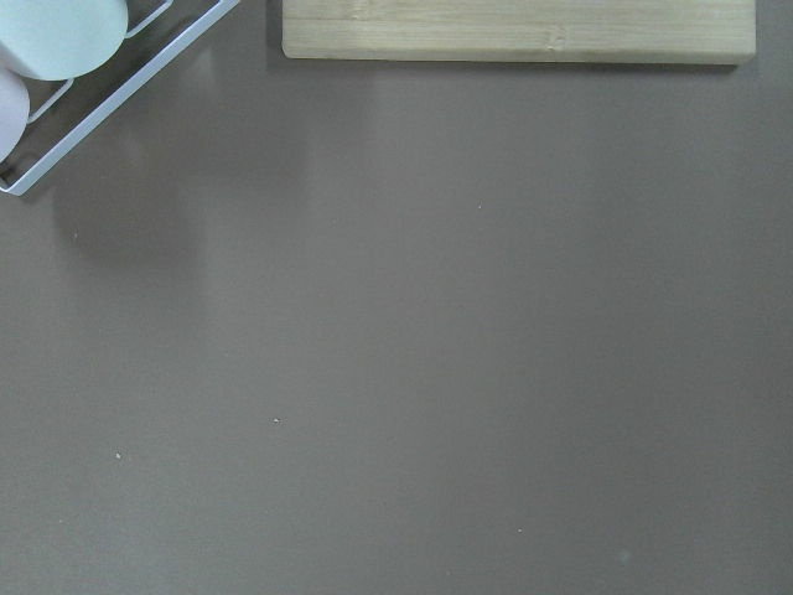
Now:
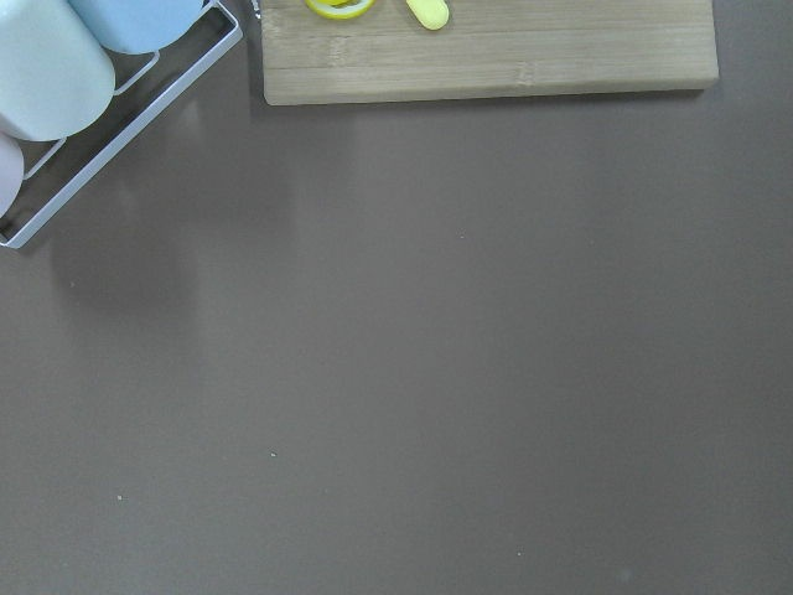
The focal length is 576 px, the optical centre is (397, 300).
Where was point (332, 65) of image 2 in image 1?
[355, 17]
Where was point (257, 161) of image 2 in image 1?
[271, 116]
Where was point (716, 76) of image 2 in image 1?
[753, 51]
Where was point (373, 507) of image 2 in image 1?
[375, 477]
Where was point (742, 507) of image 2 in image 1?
[746, 494]
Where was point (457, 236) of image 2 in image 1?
[475, 205]
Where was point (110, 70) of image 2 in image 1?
[124, 9]
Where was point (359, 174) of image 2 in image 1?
[377, 135]
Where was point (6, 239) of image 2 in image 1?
[8, 185]
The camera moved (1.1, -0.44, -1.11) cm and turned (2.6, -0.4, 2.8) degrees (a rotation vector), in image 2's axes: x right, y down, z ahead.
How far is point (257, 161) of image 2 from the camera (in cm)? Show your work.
In image 1: (271, 116)
Lens distortion: small
Without the rotation = (271, 116) rotated by (-2.6, 0.4, -2.8) degrees = (269, 151)
Disparity in x = 269 - 257 = 12 px
Pixels from centre = 269 - 397 = -128 px
Depth = (focal length * move right - pixels from centre * move ahead) / disparity = (576 * 1.1 - (-128) * (-1.11)) / 12 = (633.6 - 142.08) / 12 = 491.52 / 12 = 41.0 cm
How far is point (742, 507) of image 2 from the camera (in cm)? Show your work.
In image 1: (746, 494)
Lens distortion: small
Without the rotation = (746, 494) rotated by (-2.6, 0.4, -2.8) degrees = (767, 507)
Disparity in x = 767 - 742 = 25 px
Pixels from centre = 767 - 397 = 370 px
Depth = (focal length * move right - pixels from centre * move ahead) / disparity = (576 * 1.1 - 370 * (-1.11)) / 25 = (633.6 - (-410.7)) / 25 = 1044.3 / 25 = 41.8 cm
